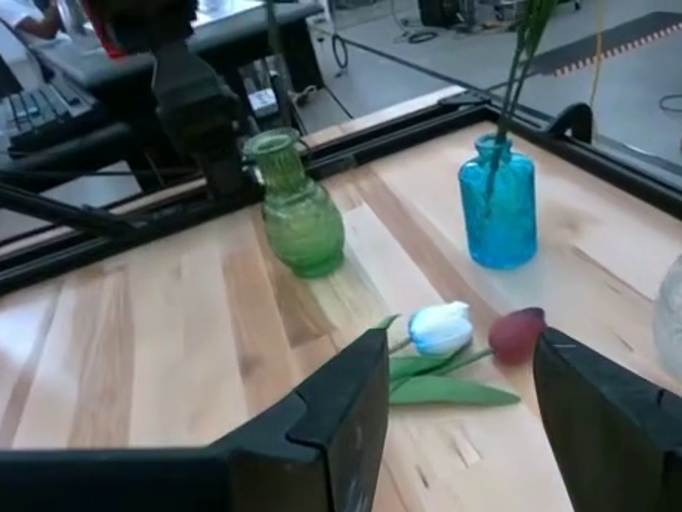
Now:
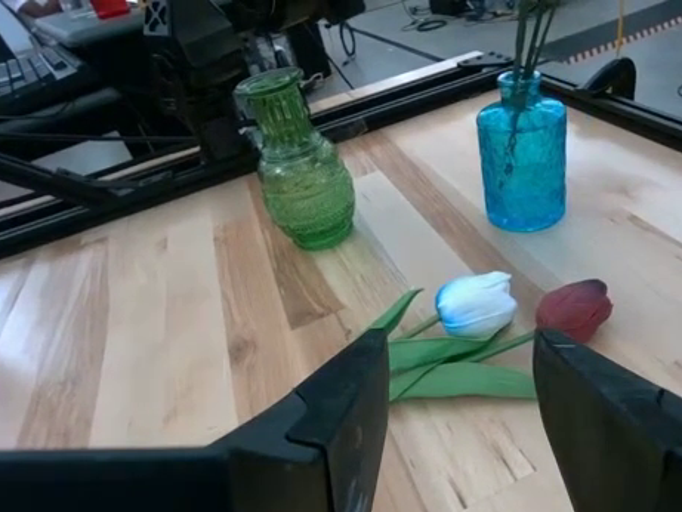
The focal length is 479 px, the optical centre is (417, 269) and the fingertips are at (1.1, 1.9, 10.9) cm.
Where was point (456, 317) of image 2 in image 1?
[425, 338]
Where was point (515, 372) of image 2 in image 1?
[472, 382]
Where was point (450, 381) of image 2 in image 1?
[420, 390]
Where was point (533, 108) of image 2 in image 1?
[506, 166]
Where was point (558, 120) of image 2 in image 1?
[528, 176]
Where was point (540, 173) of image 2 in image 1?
[514, 219]
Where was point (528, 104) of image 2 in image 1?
[502, 163]
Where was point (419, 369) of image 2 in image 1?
[395, 381]
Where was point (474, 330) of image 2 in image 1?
[439, 349]
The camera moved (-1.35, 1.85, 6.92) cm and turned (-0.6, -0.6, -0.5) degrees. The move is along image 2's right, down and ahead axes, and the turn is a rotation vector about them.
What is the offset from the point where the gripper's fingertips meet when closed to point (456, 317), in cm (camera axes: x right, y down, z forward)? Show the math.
Match in image 1: (425, 338)
Lens distortion: small
With the camera's turn undone = (425, 338) rotated by (0.6, 0.6, 0.5) degrees = (429, 333)
Parallax in x = 429 - 456 = -27 px
Pixels from centre = 429 - 417 = 12 px
Depth = (focal length × move right - pixels from centre × move ahead) / parallax = (479 × (-1.35) - 12 × 6.92) / (-27) = (-646.65 - 83.04) / (-27) = -729.69 / (-27) = 27.0 cm
Right of the camera = (x - centre x) × depth / focal length = (456 - 417) × 27.0 / 479 = 2.2 cm
Down from the camera = (y - centre y) × depth / focal length = (317 - 269) × 27.0 / 479 = 2.7 cm
From the fingertips = (right, down, depth) - fingertips = (2.2, 2.7, 27.0) - (1.1, 1.9, 10.9) = (1.1, 0.8, 16.1) cm
If I closed now, would that point be between the fingertips? no
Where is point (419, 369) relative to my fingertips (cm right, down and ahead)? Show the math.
Match in image 1: (395, 381)
Lens distortion: small
With the camera's turn undone = (395, 381) rotated by (0.6, 0.6, 0.5) degrees = (399, 376)
Parallax in x = 399 - 419 = -20 px
Pixels from centre = 399 - 417 = -18 px
Depth = (focal length × move right - pixels from centre × move ahead) / parallax = (479 × (-1.35) - (-18) × 6.92) / (-20) = (-646.65 - (-124.56)) / (-20) = -522.09 / (-20) = 26.1 cm
Right of the camera = (x - centre x) × depth / focal length = (419 - 417) × 26.1 / 479 = 0.1 cm
Down from the camera = (y - centre y) × depth / focal length = (369 - 269) × 26.1 / 479 = 5.4 cm
From the fingertips = (right, down, depth) - fingertips = (0.1, 5.4, 26.1) - (1.1, 1.9, 10.9) = (-1.0, 3.5, 15.2) cm
If I closed now, would that point be between the fingertips? no
